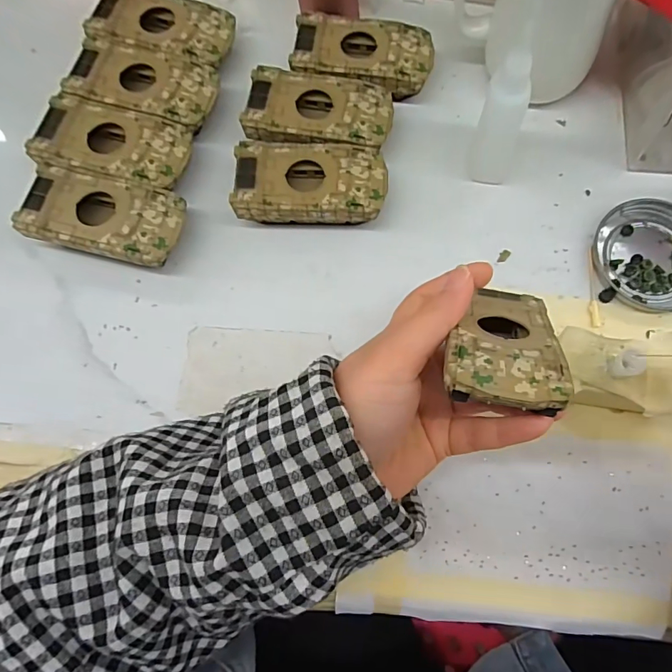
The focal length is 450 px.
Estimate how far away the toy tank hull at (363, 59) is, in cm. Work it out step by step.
Edges: (296, 35), (432, 69)
Real size ≈ 10.2 cm
Size in the image = sqrt((432 - 296)^2 + (69 - 35)^2) = 140 px
Depth = focal length * real size / size in the image = 450 * 10.2 / 140 = 32.8 cm
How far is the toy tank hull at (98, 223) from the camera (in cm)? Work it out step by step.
Edges: (24, 199), (180, 234)
Real size ≈ 10.3 cm
Size in the image = sqrt((180 - 24)^2 + (234 - 199)^2) = 160 px
Depth = focal length * real size / size in the image = 450 * 10.3 / 160 = 29.0 cm
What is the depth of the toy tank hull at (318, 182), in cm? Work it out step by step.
Edges: (234, 180), (388, 188)
Real size ≈ 10.3 cm
Size in the image = sqrt((388 - 234)^2 + (188 - 180)^2) = 154 px
Depth = focal length * real size / size in the image = 450 * 10.3 / 154 = 30.1 cm
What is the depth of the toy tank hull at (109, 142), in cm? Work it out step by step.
Edges: (38, 126), (190, 158)
Real size ≈ 10.4 cm
Size in the image = sqrt((190 - 38)^2 + (158 - 126)^2) = 155 px
Depth = focal length * real size / size in the image = 450 * 10.4 / 155 = 30.2 cm
